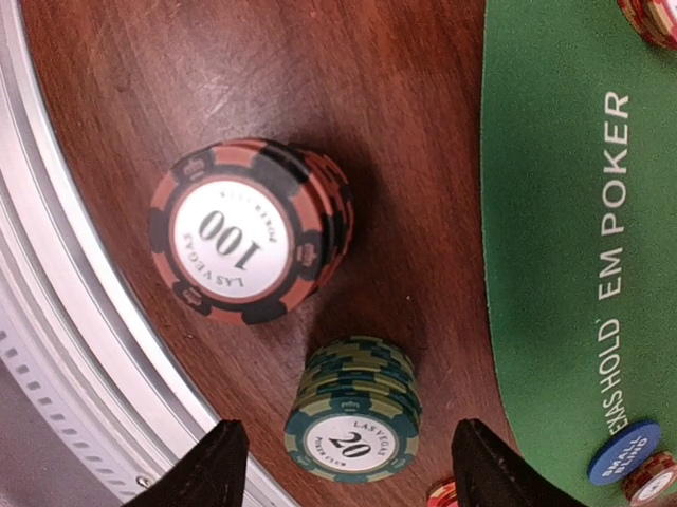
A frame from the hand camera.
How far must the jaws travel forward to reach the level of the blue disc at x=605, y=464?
1.2 cm.
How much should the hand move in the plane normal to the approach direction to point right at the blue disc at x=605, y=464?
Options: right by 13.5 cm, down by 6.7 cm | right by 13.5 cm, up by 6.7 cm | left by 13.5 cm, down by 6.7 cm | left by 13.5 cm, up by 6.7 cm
right by 13.5 cm, down by 6.7 cm
